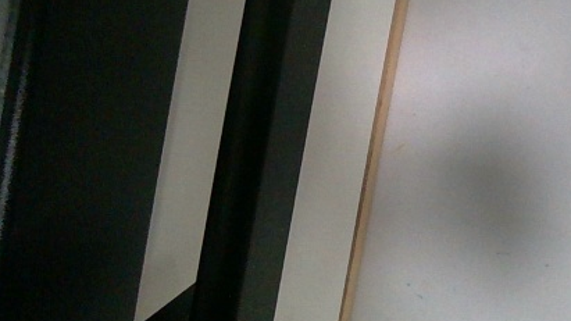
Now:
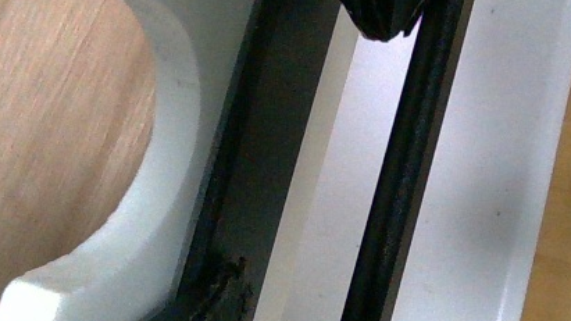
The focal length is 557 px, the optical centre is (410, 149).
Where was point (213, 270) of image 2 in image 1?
on the gripper
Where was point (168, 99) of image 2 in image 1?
moved
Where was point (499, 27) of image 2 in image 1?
out of view
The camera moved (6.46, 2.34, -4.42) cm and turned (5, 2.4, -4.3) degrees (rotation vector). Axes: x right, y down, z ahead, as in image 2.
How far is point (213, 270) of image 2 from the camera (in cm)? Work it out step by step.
Same point in image 1: it moves with the camera, so can't triangulate
Estimated depth ~ 9.3 cm
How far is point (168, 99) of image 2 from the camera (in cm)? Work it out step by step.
Same point in image 1: it moved, so can't triangulate
Estimated depth ~ 8.6 cm
